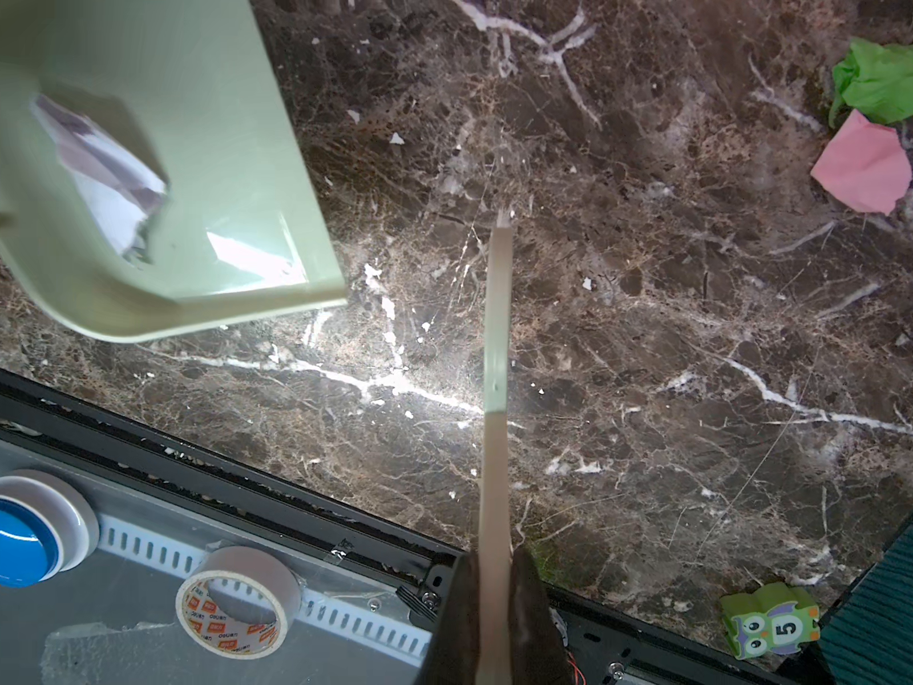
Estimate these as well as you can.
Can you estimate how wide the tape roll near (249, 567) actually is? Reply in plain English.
About 87 millimetres across.
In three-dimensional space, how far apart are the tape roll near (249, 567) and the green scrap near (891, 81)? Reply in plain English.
Approximately 517 millimetres.
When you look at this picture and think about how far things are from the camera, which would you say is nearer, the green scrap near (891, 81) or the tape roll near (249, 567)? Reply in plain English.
The nearer one is the green scrap.
